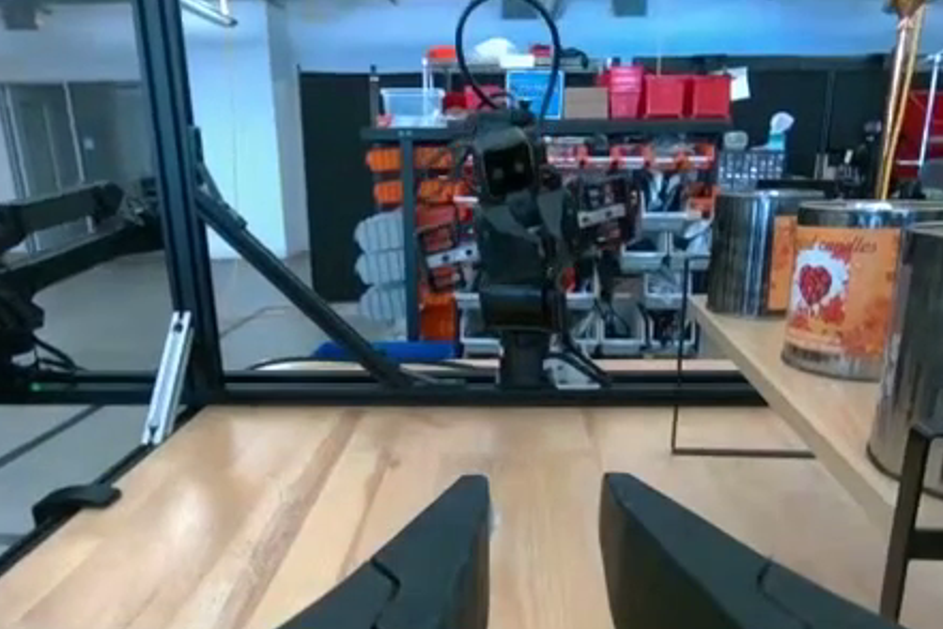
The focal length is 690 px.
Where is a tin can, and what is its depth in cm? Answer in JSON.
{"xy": [849, 229], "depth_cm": 34.5}
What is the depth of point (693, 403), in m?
0.754
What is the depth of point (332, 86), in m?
4.175
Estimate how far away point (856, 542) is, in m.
0.482
